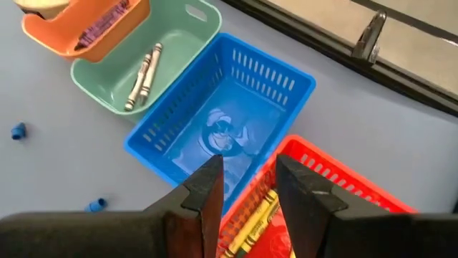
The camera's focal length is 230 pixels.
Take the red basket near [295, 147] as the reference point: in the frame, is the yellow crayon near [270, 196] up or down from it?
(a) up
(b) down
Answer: b
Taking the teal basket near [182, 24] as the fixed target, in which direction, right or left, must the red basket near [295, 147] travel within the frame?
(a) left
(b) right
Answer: a
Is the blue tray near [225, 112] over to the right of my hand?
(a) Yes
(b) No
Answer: b
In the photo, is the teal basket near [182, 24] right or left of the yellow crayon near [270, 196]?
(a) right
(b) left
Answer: b
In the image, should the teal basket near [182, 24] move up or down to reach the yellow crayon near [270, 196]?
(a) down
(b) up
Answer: a
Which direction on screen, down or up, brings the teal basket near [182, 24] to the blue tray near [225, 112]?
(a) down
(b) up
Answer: a
